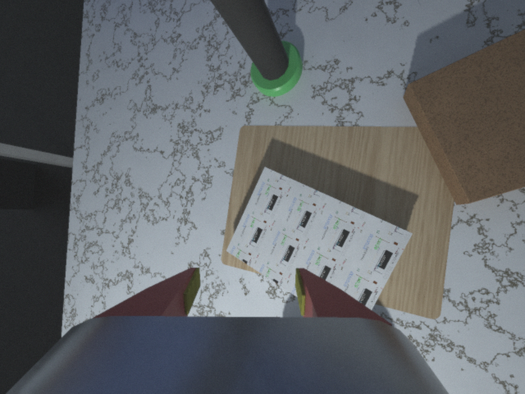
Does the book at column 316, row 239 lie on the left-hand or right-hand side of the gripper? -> right
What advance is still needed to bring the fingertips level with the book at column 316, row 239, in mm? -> 184
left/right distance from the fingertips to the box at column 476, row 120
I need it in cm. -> right: 26.1
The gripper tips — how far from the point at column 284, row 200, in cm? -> 22.4
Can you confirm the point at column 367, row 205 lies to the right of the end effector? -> Yes
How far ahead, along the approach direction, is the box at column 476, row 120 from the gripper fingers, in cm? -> 15.8
